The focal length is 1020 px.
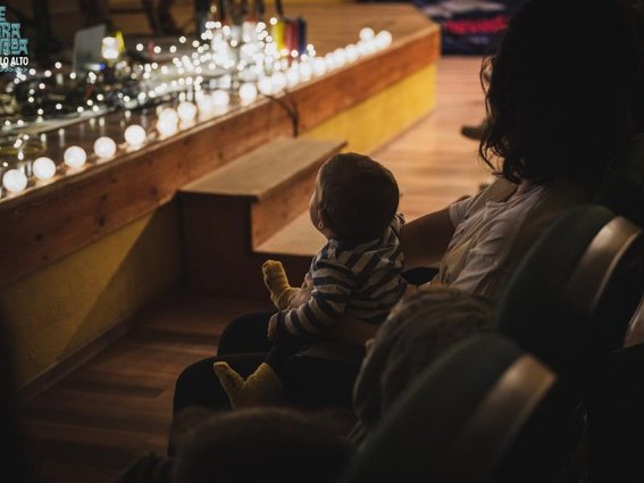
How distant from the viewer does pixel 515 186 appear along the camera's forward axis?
63.7 inches

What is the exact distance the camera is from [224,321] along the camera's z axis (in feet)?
10.7

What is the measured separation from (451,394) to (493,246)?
75cm

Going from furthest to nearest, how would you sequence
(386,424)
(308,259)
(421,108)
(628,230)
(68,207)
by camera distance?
(421,108), (308,259), (68,207), (628,230), (386,424)

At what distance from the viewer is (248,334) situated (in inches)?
74.2

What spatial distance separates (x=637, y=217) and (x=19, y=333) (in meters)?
1.77

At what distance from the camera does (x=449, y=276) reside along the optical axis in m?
1.49

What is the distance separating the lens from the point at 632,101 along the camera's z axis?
1476 mm

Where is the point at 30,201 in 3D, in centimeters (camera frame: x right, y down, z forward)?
(-74, -10, 258)

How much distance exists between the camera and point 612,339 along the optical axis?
48.1 inches

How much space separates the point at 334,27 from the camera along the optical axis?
709 cm

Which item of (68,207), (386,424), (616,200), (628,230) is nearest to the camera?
(386,424)

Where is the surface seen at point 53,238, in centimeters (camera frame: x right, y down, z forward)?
(-71, -1, 269)

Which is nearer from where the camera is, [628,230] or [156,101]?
[628,230]

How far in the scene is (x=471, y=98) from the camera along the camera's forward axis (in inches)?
308

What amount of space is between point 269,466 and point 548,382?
28cm

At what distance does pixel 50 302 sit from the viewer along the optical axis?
2.77 meters

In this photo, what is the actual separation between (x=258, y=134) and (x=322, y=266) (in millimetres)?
2341

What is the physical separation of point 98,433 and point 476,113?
5.09 metres

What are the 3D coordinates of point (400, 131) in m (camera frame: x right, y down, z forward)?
(0.49, -0.69, 6.40)

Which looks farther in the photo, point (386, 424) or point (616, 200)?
point (616, 200)

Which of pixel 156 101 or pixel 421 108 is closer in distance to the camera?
pixel 156 101

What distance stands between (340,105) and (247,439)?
13.8 ft
